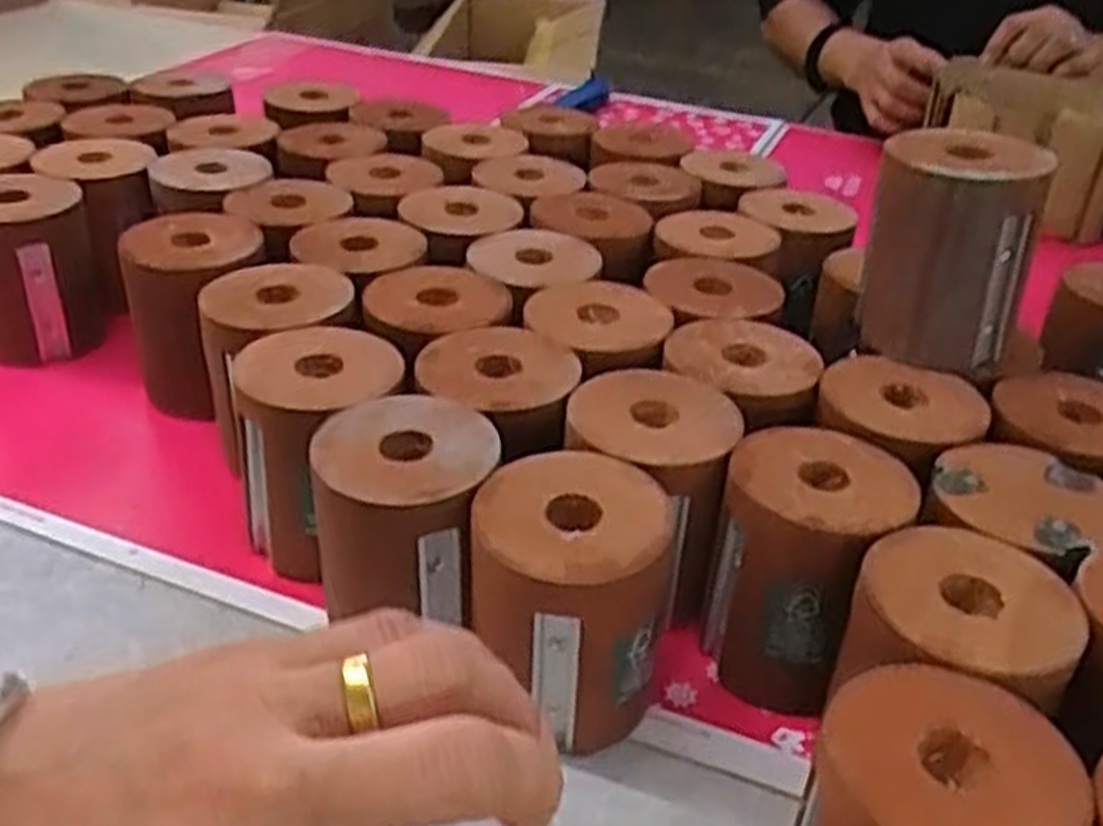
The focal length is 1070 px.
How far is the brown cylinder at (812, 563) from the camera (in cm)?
47.9
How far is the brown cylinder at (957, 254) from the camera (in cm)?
54.1
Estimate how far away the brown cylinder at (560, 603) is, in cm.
44.7
